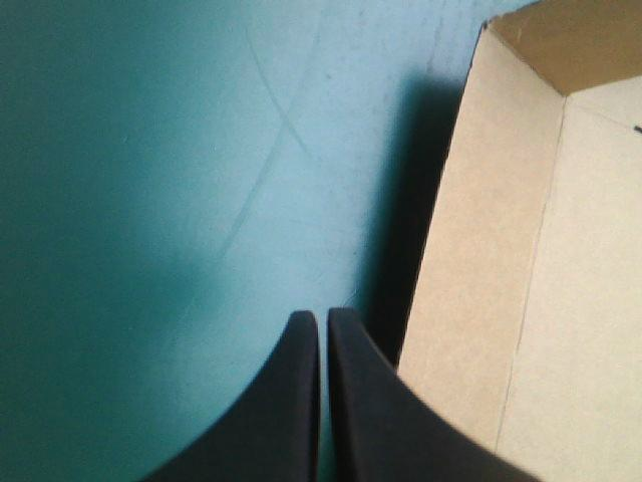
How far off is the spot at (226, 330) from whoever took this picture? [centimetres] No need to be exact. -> 24
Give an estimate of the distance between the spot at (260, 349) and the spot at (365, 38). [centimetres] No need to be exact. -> 17
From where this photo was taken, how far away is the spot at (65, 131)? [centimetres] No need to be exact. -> 22
